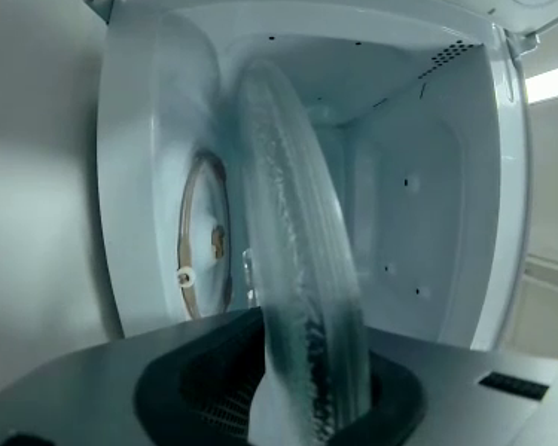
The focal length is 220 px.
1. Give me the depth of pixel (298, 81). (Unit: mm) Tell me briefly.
In camera coordinates, pixel (298, 81) has a depth of 184 millimeters.
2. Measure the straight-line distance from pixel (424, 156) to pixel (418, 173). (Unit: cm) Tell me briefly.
The distance of pixel (424, 156) from pixel (418, 173) is about 1.9 centimeters.
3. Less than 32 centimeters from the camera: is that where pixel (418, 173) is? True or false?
true
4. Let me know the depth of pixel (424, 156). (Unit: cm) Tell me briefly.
Pixel (424, 156) sits 16.7 centimeters from the camera.
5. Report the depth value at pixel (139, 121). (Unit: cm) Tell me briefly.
Pixel (139, 121) lies at roughly 7.4 centimeters from the camera.
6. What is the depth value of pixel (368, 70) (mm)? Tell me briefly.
Measured from the camera, pixel (368, 70) is 146 millimeters away.
